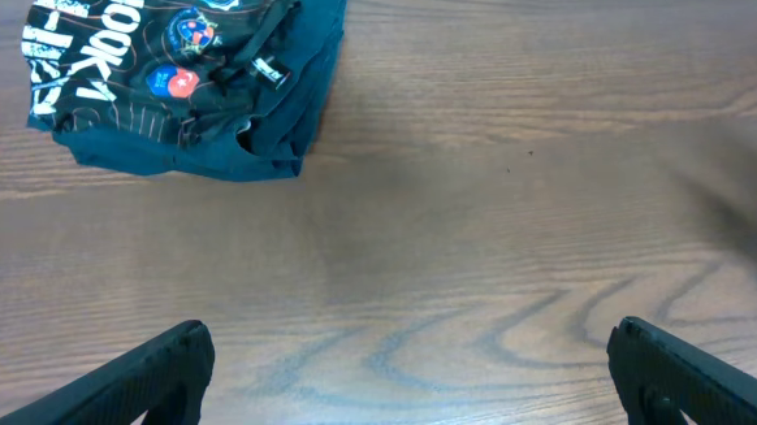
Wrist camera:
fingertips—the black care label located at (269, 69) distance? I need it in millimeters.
Around 391 mm to the black care label located at (269, 69).
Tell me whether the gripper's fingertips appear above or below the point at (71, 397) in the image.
The gripper's fingertips appear above the point at (71, 397) in the image.
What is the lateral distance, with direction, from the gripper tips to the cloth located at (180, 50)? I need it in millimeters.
Around 204 mm left.
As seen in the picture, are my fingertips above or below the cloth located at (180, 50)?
The fingertips appear below the cloth located at (180, 50) in the picture.
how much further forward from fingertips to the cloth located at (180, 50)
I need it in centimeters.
The cloth located at (180, 50) is 31.3 cm ahead.
